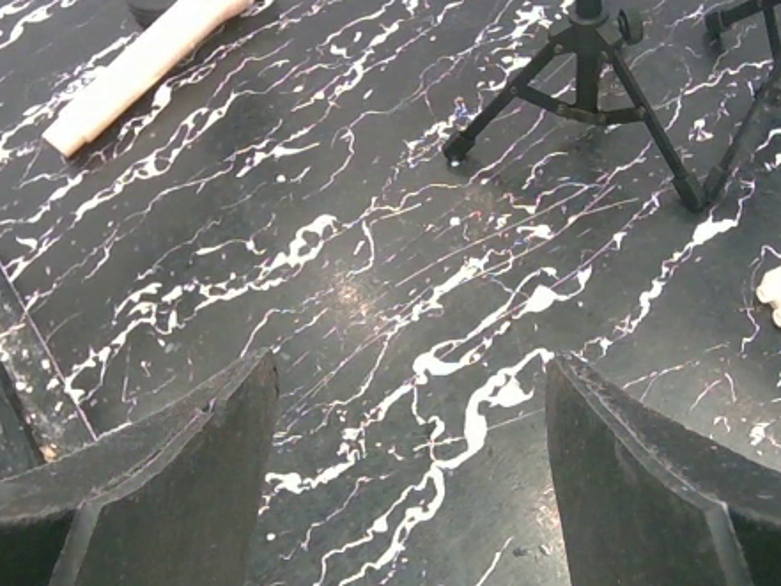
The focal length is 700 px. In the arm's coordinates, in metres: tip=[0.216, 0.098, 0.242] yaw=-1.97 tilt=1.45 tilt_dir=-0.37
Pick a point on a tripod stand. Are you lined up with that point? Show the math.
Tripod stand: at (594, 38)
Spot straight below the gripper: (499, 573)
Error right in the picture ≈ 0.077 m
Error up in the picture ≈ 0.262 m
Picture right, in the arm's axes = (cos(yaw), sin(yaw)) = (cos(-1.97), sin(-1.97)) = (-0.389, -0.921)
Picture up, in the arm's axes = (-sin(yaw), cos(yaw)) = (0.921, -0.389)
Move = error right × picture right + error up × picture up = 0.077 × (-0.389, -0.921) + 0.262 × (0.921, -0.389) = (0.211, -0.173) m
Target = tip + move = (0.216, 0.098) + (0.211, -0.173) = (0.427, -0.075) m
Length of the move = √(0.211² + (-0.173)²) = 0.273 m
Lined up (within 0.02 m)? 0.273 ≥ 0.02, so no
